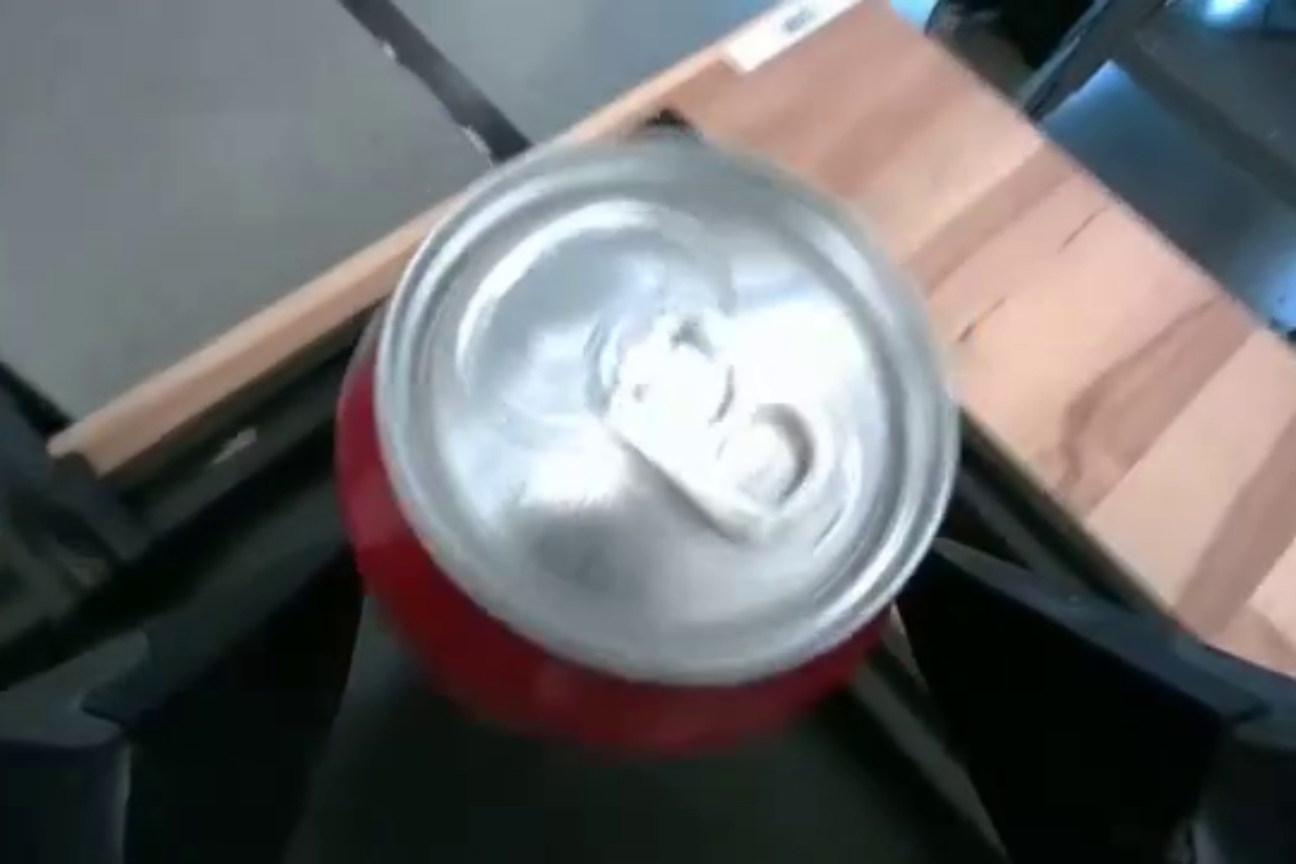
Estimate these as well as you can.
Operator: Quick one: is the can under 100 millimetres wide?
Robot: yes
Operator: For this image, determine the depth of the can.
Robot: ~70 millimetres
